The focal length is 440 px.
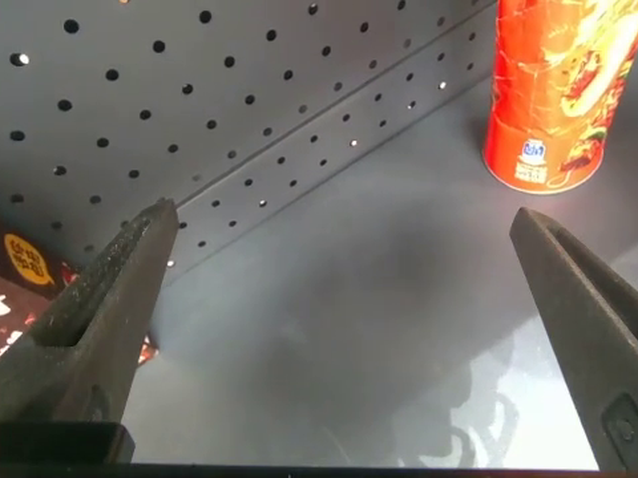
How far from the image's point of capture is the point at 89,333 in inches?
3.10

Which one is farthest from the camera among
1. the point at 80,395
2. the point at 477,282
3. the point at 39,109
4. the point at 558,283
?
the point at 477,282

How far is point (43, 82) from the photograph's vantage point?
0.584 feet

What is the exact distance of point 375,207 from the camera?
0.29 m

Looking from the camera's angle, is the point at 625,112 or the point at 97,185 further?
the point at 625,112

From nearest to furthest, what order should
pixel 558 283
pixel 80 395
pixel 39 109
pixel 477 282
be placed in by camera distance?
pixel 80 395
pixel 558 283
pixel 39 109
pixel 477 282

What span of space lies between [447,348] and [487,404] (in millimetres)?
33

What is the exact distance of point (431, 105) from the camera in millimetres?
315

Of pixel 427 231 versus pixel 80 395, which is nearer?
pixel 80 395

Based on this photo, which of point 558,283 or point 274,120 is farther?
point 274,120

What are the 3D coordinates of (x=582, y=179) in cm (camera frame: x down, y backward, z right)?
(-3.6, -26.3, 15.8)

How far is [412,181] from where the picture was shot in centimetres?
29.5

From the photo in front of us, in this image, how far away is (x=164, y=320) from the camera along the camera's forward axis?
0.936 ft

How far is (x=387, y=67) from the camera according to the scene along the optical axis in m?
0.27

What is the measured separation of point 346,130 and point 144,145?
0.424ft

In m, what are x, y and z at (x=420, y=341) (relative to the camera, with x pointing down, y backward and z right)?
(0.057, -0.240, 0.056)

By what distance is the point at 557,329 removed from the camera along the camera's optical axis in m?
0.10

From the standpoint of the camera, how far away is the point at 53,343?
0.257 feet

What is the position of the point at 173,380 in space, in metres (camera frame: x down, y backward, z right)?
(0.086, -0.262, -0.089)

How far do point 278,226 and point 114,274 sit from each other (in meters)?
0.21

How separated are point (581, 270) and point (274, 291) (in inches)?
7.86

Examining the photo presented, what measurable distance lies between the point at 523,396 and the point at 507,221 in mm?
103

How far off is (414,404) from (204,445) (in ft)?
0.39
